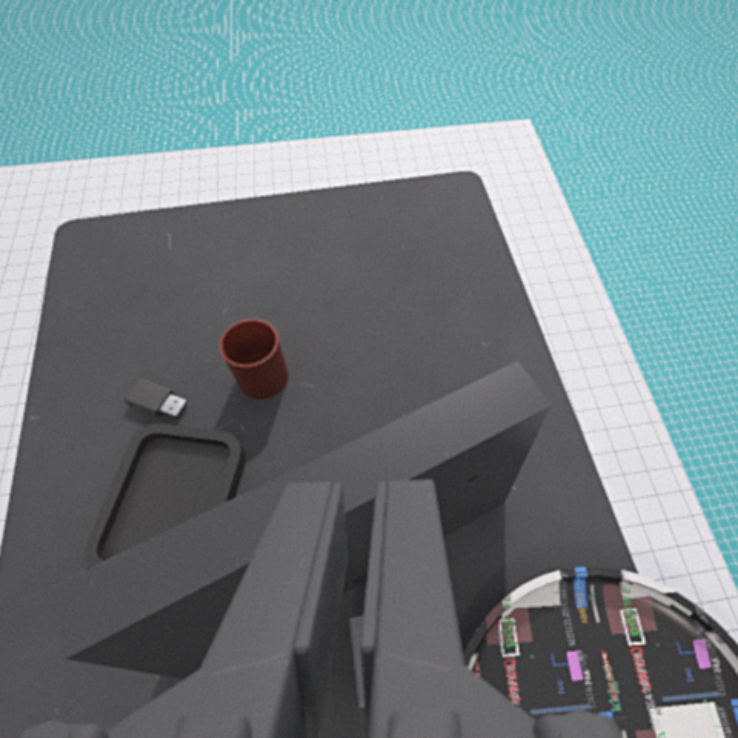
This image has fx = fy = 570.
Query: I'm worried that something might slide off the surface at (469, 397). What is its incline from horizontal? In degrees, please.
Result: 0°
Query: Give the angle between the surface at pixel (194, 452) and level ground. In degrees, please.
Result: 0°
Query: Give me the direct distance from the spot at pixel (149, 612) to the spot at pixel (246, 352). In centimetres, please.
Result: 21.2 cm
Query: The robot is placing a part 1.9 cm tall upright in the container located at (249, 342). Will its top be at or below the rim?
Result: yes
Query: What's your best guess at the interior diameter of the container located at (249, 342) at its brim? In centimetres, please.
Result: 3.3 cm
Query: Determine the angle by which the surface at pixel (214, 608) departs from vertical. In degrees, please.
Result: 0°
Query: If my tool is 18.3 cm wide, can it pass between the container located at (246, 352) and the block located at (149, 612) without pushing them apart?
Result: no
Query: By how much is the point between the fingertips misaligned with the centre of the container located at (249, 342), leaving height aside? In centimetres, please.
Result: 18.8 cm
